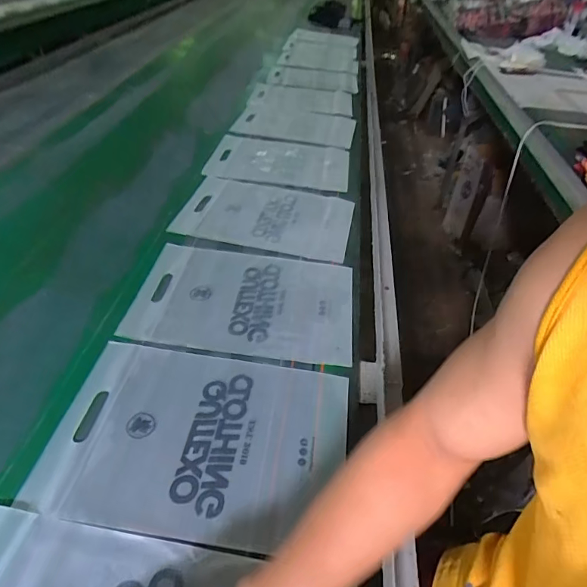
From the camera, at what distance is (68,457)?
524 millimetres

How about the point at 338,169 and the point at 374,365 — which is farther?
the point at 338,169

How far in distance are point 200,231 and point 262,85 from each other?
34.43 inches

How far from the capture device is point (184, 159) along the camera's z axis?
3.471ft

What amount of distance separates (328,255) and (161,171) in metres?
0.487

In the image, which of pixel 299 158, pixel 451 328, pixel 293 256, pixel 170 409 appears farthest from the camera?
pixel 451 328

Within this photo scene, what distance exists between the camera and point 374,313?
0.767 m

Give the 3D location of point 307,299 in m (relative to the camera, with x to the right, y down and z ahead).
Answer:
(0.024, 0.011, 0.752)

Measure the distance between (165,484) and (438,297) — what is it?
174.7 cm

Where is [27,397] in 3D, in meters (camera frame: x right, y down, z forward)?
(-0.367, 0.143, 0.592)

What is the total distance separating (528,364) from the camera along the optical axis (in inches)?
10.46

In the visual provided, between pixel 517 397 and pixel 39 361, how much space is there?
63.1cm

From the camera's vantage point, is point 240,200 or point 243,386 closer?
point 243,386

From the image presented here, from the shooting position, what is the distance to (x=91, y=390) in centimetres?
59.7

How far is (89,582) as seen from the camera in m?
0.434

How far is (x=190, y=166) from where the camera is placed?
104.9cm

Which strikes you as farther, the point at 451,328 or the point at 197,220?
the point at 451,328

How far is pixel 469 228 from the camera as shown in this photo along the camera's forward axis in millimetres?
2178

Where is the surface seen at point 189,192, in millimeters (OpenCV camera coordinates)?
(-237, -230, 978)

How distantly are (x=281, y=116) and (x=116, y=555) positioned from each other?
1.191 metres

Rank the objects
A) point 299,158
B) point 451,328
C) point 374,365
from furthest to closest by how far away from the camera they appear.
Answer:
point 451,328 → point 299,158 → point 374,365

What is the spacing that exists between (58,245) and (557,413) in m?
0.836

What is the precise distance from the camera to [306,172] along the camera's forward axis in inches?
42.84
